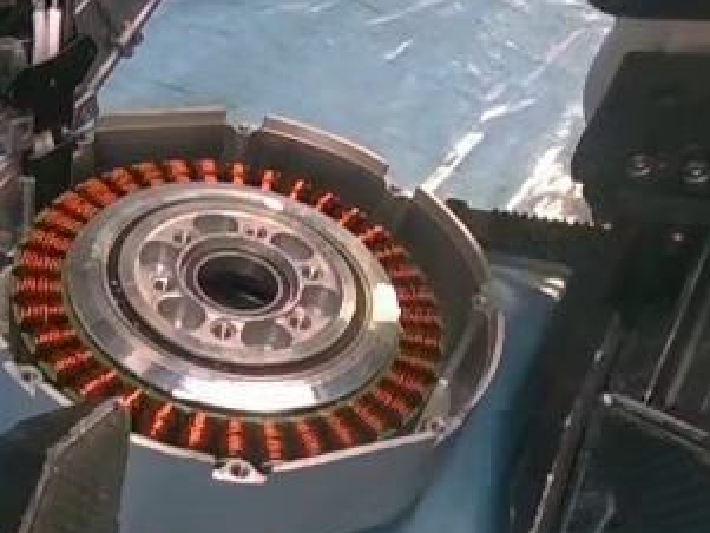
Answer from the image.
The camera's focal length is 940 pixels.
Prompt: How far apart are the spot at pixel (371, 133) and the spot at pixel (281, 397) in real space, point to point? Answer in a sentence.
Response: The 3D distance between the spot at pixel (371, 133) and the spot at pixel (281, 397) comes to 133 mm.

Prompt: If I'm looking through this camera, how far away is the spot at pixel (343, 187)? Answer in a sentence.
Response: The range from the camera to the spot at pixel (343, 187) is 200 mm.

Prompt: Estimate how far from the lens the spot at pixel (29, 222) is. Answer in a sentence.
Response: The distance between the lens and the spot at pixel (29, 222) is 171 mm.

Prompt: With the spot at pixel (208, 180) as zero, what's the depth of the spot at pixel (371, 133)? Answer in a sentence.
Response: The extra depth of the spot at pixel (371, 133) over the spot at pixel (208, 180) is 81 mm.

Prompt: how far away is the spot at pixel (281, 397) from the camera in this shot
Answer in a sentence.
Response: The spot at pixel (281, 397) appears at a camera distance of 152 mm.

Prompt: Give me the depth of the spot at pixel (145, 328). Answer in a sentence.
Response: The camera sees the spot at pixel (145, 328) at a depth of 154 mm.

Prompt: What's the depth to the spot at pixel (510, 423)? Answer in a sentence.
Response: The spot at pixel (510, 423) has a depth from the camera of 194 mm.

